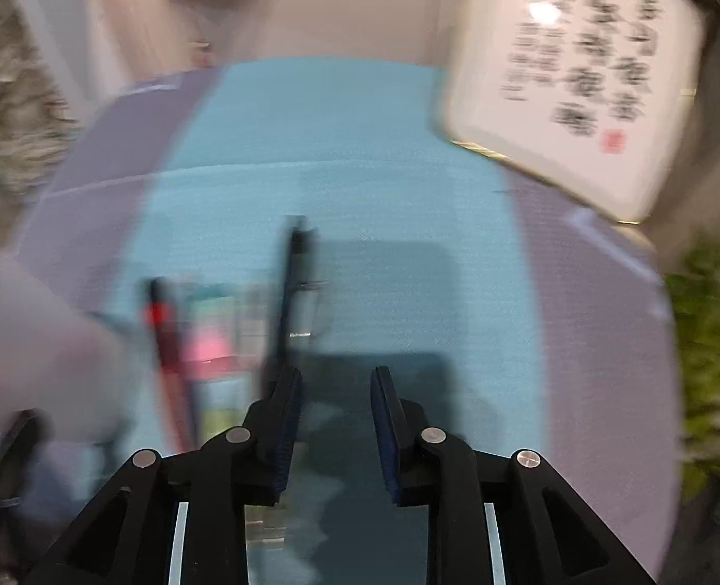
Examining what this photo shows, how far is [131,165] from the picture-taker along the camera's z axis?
0.200 meters

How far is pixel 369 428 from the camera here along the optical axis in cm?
13.6

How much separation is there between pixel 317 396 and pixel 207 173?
0.167 meters

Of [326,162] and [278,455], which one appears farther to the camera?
[326,162]

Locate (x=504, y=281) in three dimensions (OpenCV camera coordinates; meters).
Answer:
(0.083, -0.006, 0.170)

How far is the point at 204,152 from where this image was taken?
0.204m

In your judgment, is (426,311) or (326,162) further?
(326,162)

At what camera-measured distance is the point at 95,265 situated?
16.1cm

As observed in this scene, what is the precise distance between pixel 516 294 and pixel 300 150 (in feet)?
0.556

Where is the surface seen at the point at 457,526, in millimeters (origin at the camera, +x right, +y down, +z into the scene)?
(20, 46, 49)

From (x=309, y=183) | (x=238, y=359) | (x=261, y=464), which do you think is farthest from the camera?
(x=309, y=183)

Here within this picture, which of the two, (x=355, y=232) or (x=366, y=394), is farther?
(x=355, y=232)

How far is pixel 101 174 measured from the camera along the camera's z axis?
0.645 feet

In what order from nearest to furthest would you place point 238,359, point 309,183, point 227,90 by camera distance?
1. point 238,359
2. point 309,183
3. point 227,90

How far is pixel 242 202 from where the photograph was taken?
18.4 centimetres

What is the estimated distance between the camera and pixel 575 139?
0.573 ft

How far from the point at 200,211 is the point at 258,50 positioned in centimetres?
44.5

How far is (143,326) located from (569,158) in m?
0.305

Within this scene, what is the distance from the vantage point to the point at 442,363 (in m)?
0.150

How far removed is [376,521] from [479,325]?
0.360 feet

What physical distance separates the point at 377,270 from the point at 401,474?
0.113 m

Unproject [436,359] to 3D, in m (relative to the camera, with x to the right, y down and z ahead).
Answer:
(0.038, 0.033, 0.151)

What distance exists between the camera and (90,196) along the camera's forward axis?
18.6 cm
